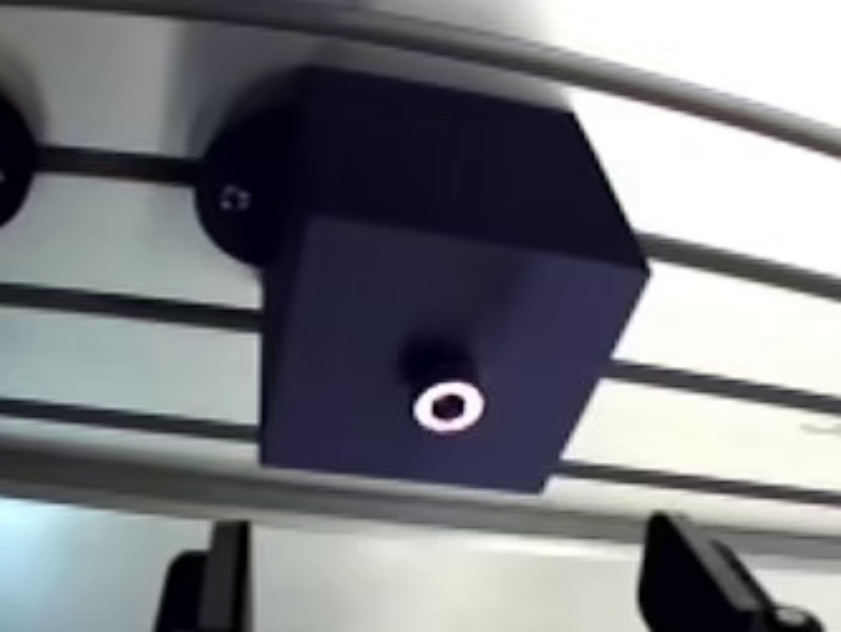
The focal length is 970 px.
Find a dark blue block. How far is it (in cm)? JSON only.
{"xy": [454, 273], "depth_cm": 19.4}
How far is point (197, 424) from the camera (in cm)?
33.3
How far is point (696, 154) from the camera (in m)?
0.24
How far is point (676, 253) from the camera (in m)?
0.27
